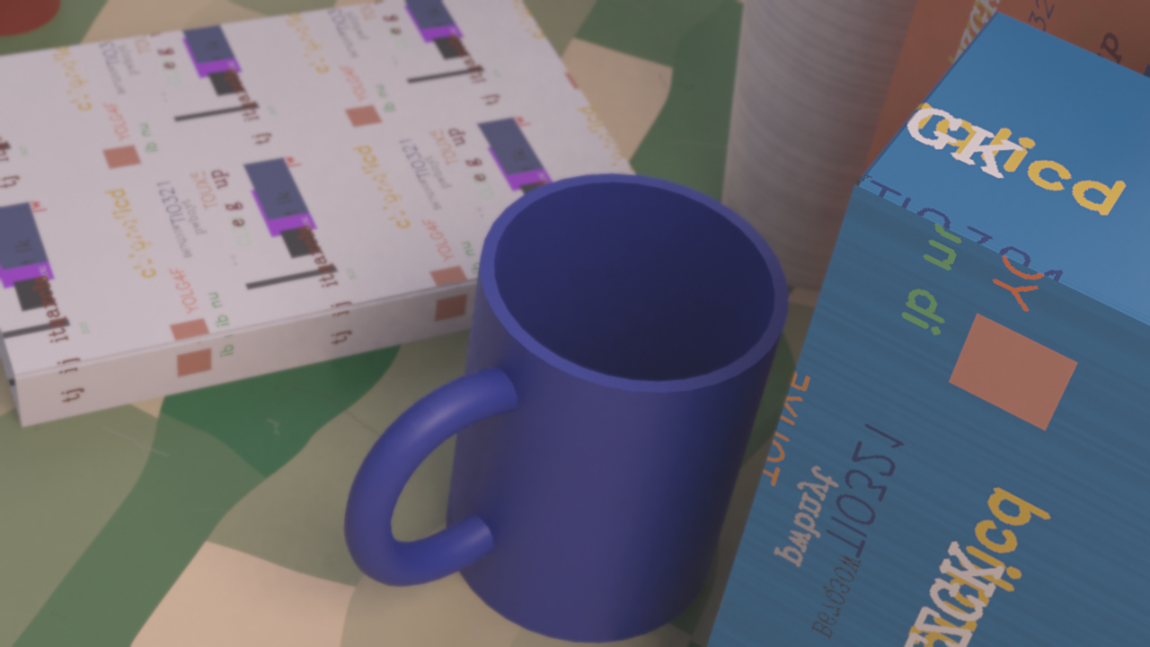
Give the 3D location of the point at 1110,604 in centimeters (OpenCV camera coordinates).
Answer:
(9.1, 4.8, 30.9)

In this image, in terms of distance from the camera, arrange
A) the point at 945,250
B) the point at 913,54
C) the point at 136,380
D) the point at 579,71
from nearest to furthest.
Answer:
1. the point at 945,250
2. the point at 913,54
3. the point at 136,380
4. the point at 579,71

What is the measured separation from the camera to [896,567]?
332 mm

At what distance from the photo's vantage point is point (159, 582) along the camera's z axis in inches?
16.41

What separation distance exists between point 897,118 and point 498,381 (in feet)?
0.36

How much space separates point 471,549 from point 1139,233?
17.6 centimetres

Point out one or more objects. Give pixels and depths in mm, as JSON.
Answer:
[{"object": "mug", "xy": [571, 446], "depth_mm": 374}]

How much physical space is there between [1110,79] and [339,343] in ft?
0.73

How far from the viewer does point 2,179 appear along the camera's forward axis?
477 mm

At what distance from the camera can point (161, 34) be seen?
528 millimetres

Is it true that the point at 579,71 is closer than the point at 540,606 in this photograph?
No

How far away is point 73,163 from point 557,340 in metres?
0.15

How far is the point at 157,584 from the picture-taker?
1.366 ft

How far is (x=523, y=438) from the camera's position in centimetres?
38.0

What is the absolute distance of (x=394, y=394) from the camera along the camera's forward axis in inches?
18.38

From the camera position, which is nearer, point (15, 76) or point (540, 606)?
point (540, 606)

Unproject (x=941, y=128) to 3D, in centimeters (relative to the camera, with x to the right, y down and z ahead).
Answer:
(6.0, -3.2, 29.8)

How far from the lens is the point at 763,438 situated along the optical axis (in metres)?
0.47
